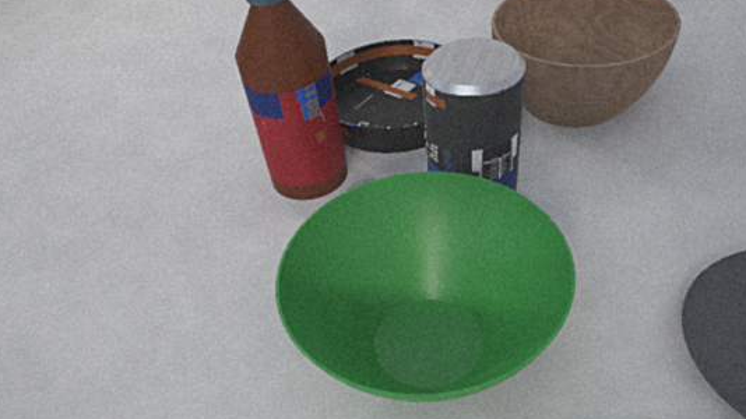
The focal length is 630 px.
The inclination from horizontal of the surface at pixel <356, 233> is 58°.
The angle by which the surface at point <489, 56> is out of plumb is 90°.
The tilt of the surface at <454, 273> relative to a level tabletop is 52°.
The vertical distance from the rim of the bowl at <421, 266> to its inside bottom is 7 centimeters.
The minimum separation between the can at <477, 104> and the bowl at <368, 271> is 2 centimeters.
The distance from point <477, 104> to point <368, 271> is 13 centimeters.
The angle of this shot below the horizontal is 42°.
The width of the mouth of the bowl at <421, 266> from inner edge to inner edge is 16 centimeters.
